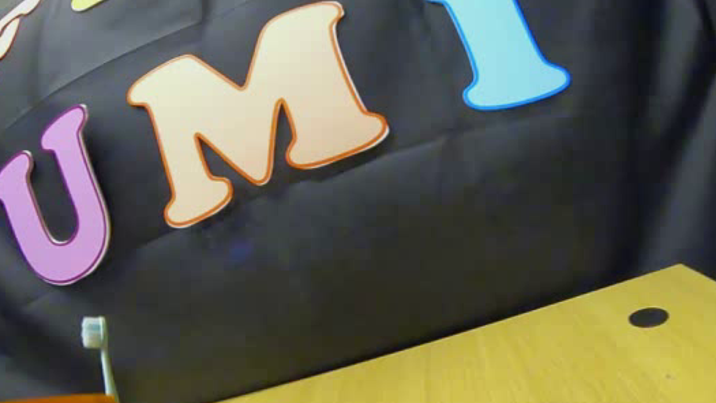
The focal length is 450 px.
camera to the spot at (186, 193) distance pls That's 631 mm.
Less than 290 mm between the lens and the spot at (544, 182)? True or false? false
Give the 3D distance separating the spot at (207, 100) and the spot at (117, 342). 463 mm or so.
How far is it from the spot at (222, 43) over to the spot at (544, 182)? My estimate is 556 mm.
what is distance of the spot at (347, 146) to the camera Looks like 630 mm.
How far away does the spot at (117, 342) sit from the point where this was shot? That's 658 mm.
How far off is the spot at (697, 254) from whoever took this picture? Estimated at 589 mm.
From this vantage point, how far off is the spot at (207, 100)? The spot at (207, 100) sits about 632 mm away.
